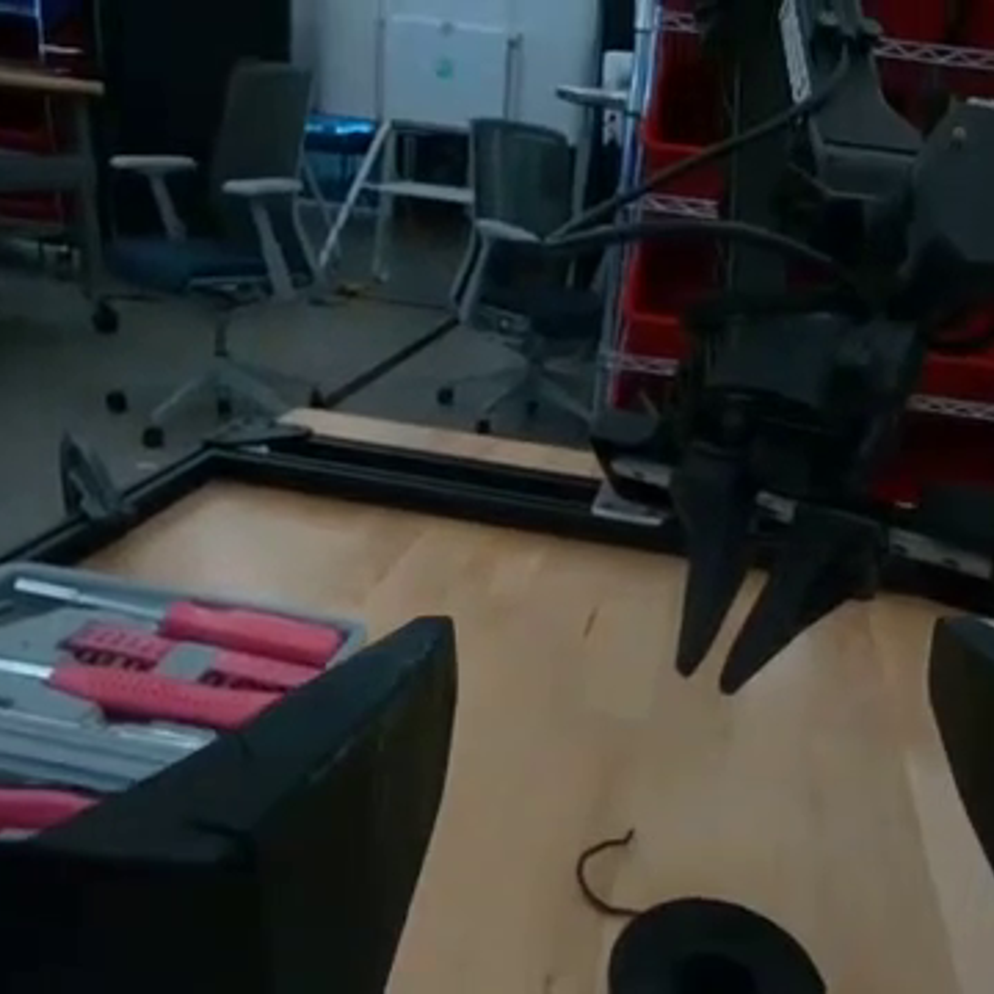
How much more must the gripper move forward for its fingers to be level with the small round black disc, in millimeters? Tell me briefly.
The small round black disc is 130 millimetres ahead.
Side of the small round black disc with respect to the end effector: left or right? Tell me briefly.
right
